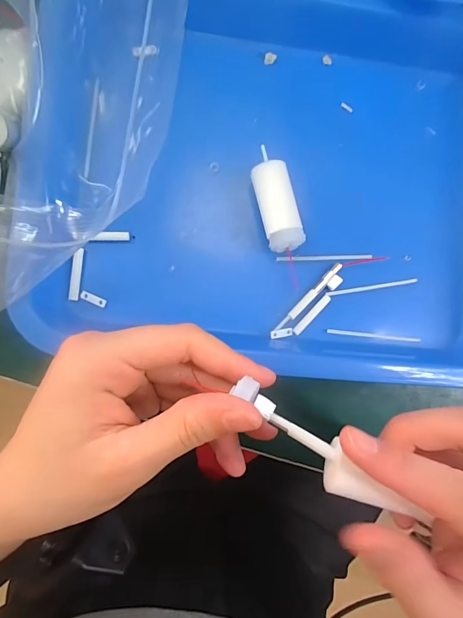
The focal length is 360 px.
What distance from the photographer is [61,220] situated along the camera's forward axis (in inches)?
7.65

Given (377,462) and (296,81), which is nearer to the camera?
(377,462)

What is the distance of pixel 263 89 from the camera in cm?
23.9

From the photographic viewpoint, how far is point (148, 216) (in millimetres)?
222

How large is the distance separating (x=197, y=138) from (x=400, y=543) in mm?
228

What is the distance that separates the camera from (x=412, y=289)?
22.5 cm

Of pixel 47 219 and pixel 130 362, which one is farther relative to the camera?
pixel 47 219

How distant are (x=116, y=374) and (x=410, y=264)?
0.188m

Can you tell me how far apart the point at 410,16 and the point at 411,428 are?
253mm

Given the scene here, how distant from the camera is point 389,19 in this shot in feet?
0.771

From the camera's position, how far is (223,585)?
11.52 inches

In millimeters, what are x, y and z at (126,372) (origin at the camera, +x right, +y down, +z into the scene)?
(-40, 24, 141)

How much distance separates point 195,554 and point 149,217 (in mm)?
277

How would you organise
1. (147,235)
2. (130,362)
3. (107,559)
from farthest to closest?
(107,559) > (147,235) > (130,362)

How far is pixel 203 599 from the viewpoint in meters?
0.282

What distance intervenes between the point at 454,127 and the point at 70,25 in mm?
228

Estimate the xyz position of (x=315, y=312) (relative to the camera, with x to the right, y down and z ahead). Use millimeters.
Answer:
(51, 3, 220)

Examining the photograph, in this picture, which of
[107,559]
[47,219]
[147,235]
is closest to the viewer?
[47,219]

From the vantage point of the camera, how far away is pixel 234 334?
22.3 centimetres

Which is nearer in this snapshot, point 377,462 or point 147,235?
point 377,462

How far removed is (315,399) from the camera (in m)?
0.237

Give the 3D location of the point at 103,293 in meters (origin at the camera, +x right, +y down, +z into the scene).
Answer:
(-0.074, -0.008, 0.218)

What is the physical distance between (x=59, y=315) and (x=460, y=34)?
11.52 inches
